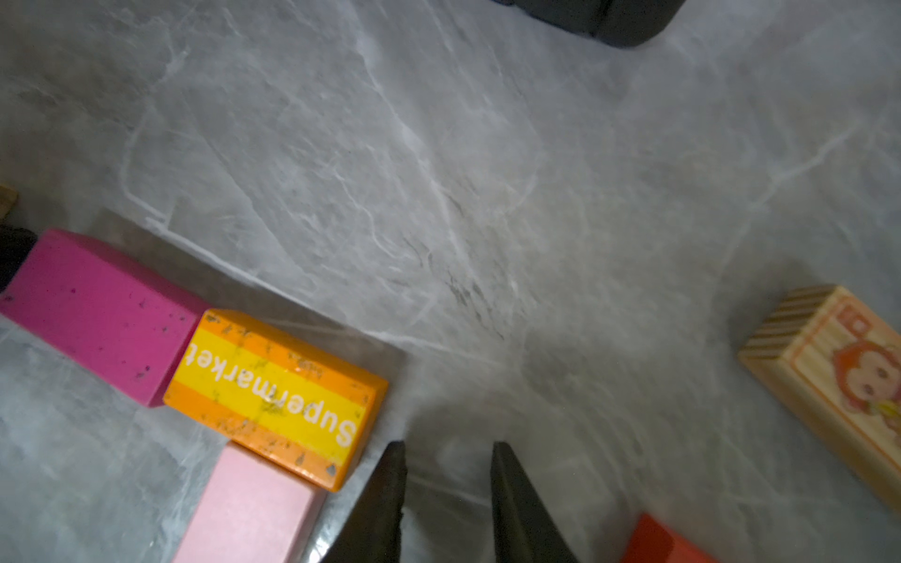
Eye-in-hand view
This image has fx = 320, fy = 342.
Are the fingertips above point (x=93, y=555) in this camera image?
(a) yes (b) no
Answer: a
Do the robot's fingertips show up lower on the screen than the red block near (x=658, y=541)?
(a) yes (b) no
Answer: b
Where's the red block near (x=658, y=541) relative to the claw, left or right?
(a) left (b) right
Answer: b
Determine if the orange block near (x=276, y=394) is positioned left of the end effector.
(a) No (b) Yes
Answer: b
